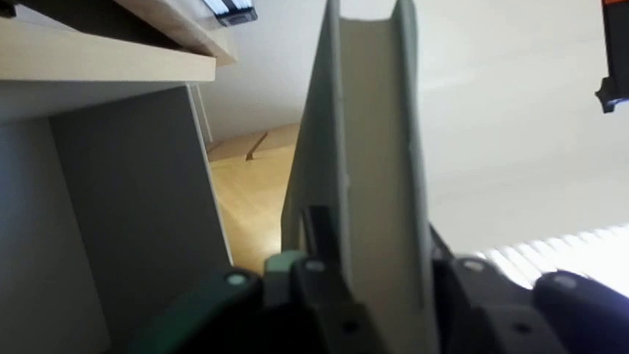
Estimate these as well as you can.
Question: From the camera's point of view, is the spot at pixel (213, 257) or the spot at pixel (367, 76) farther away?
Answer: spot at pixel (213, 257)

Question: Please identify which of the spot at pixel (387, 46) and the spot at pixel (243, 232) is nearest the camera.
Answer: spot at pixel (387, 46)

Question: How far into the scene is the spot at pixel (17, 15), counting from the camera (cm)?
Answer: 32.7

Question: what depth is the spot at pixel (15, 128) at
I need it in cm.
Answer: 49.0

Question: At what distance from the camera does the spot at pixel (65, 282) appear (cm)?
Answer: 52.8

